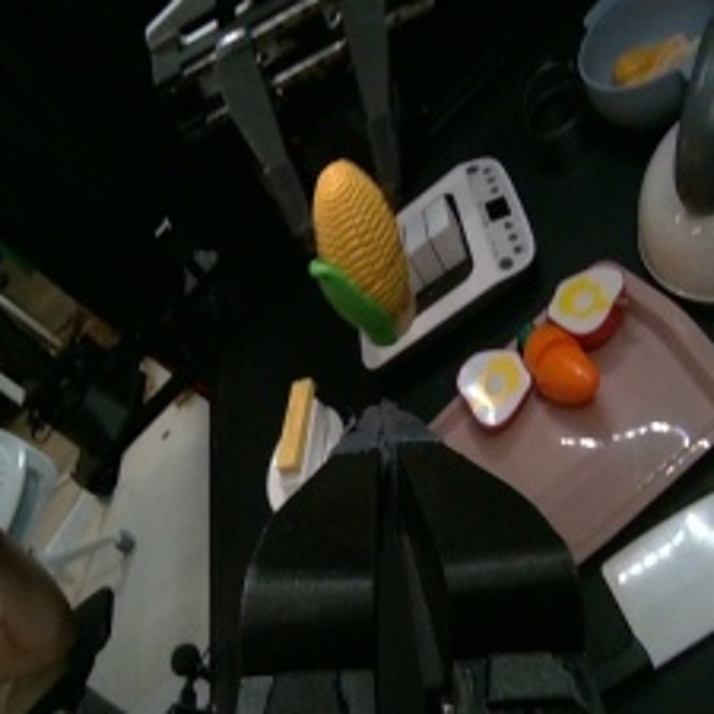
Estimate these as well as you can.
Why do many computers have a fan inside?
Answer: A fan moves air over hot parts such as the processor to keep them from overheating.
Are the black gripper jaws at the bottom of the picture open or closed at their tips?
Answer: The tips of the black jaws look closed together.
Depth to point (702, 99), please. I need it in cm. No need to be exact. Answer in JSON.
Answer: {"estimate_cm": 31}
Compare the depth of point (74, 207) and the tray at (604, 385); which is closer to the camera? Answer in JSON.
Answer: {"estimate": "tray at (604, 385)"}
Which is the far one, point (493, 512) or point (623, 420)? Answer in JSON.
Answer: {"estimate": "point (623, 420)"}
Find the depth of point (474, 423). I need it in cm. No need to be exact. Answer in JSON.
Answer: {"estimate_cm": 43}
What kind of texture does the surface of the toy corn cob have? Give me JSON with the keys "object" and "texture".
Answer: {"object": "toy corn cob", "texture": "bumpy rows of kernels"}
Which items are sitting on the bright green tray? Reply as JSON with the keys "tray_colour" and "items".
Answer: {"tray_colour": "pink, not bright green", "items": ["two toy egg halves", "an orange toy vegetable or fruit"]}
